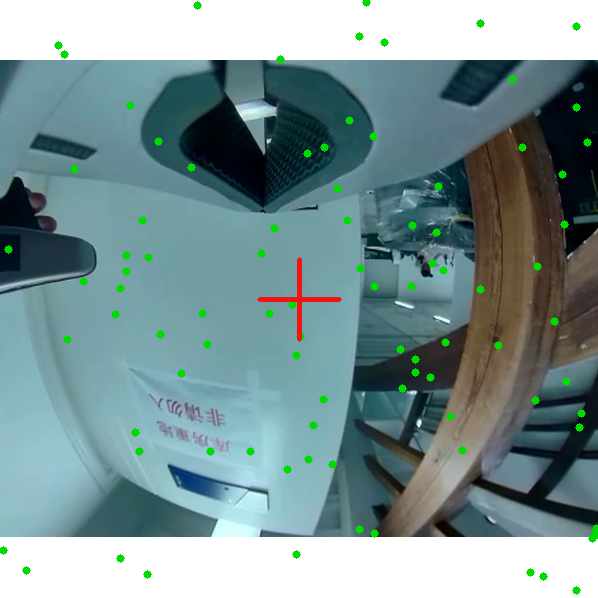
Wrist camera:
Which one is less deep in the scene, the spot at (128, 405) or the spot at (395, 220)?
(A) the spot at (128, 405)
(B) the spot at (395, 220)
(A)
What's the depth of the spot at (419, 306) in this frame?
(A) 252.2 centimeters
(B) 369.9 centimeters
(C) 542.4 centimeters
(B)
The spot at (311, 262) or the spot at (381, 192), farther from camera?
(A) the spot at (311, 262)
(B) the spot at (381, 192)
(B)
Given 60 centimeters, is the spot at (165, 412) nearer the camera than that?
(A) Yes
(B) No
(A)
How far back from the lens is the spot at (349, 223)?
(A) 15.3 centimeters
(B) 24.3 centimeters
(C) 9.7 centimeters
(B)
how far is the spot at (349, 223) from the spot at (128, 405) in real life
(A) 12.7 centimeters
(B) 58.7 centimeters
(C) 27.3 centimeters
(B)
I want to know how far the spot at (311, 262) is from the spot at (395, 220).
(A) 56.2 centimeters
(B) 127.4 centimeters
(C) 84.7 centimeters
(C)
